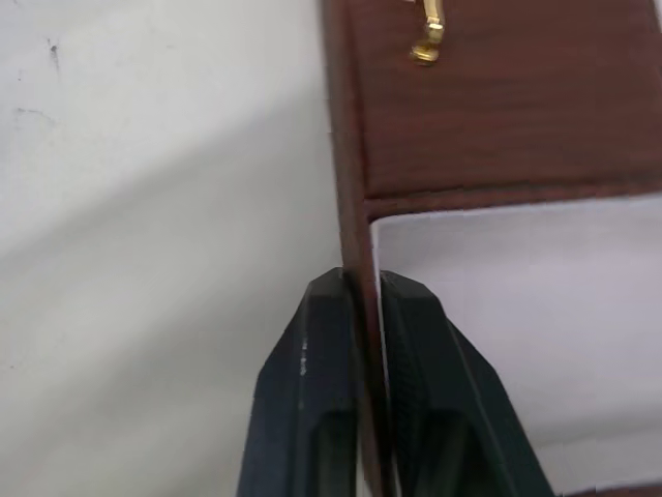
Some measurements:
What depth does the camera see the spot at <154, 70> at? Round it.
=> 11 centimetres
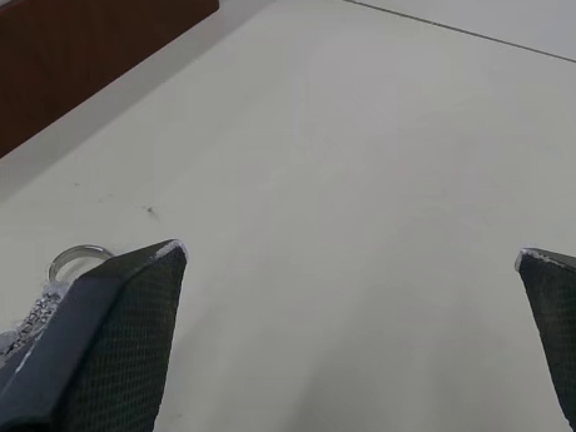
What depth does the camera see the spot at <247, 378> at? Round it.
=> 13 centimetres
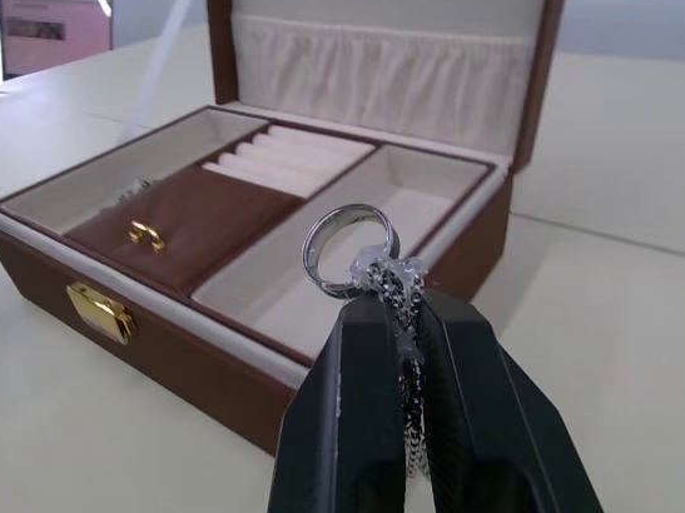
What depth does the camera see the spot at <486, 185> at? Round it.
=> 23 centimetres
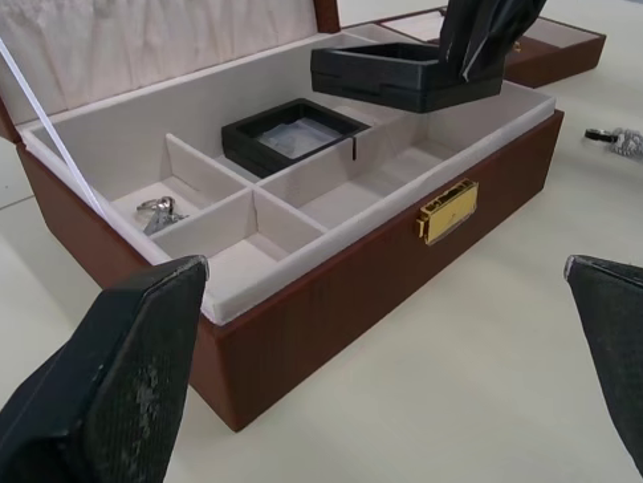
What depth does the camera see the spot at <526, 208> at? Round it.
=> 29 centimetres
